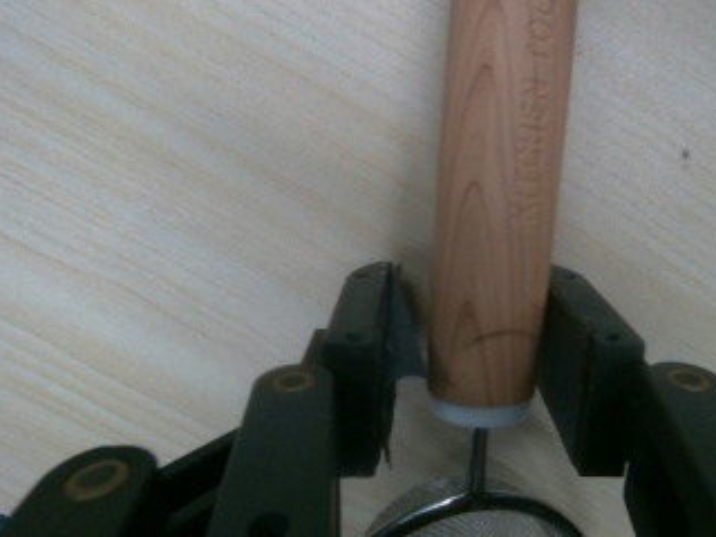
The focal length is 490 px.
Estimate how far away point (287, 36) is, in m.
0.10
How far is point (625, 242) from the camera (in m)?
0.11
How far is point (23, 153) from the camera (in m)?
0.11
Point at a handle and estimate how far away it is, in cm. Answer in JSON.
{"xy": [509, 34], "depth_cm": 7.3}
